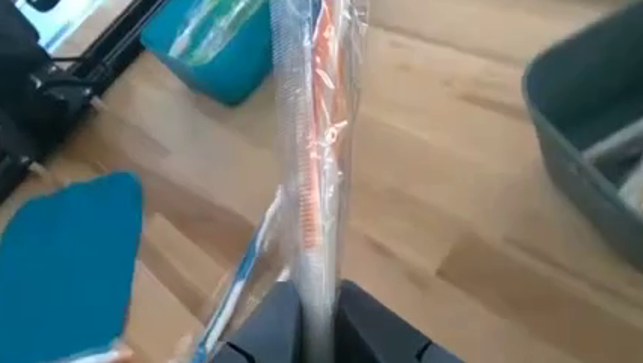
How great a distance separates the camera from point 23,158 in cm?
54.1

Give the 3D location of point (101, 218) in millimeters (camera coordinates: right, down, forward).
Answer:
(-222, 37, 473)

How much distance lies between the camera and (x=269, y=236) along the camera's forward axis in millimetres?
394

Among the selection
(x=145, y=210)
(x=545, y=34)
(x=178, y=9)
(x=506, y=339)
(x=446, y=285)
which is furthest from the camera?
(x=178, y=9)

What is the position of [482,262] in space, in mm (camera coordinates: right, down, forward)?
(104, 54, 329)

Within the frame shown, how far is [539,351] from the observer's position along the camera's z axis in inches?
11.40

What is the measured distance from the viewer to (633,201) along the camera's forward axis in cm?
28.8

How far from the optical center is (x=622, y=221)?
0.860 ft

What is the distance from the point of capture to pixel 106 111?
22.53 inches

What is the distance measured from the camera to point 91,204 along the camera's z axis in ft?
1.606

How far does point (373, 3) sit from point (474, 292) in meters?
0.313

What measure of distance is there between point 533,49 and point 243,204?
26.4 cm

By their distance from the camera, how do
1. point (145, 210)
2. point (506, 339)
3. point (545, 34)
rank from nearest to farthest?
point (506, 339) < point (545, 34) < point (145, 210)

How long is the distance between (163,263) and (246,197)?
0.094 m

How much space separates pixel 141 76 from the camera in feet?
1.920

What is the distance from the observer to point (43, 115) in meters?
0.548

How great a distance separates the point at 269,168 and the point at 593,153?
0.797ft

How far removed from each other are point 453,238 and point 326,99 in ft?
0.829

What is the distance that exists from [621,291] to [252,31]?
0.354 metres

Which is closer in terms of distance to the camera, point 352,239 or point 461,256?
point 461,256

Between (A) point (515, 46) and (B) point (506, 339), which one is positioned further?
(A) point (515, 46)

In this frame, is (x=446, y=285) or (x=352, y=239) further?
(x=352, y=239)

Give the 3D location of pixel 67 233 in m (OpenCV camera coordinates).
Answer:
(-0.262, 0.053, 0.478)
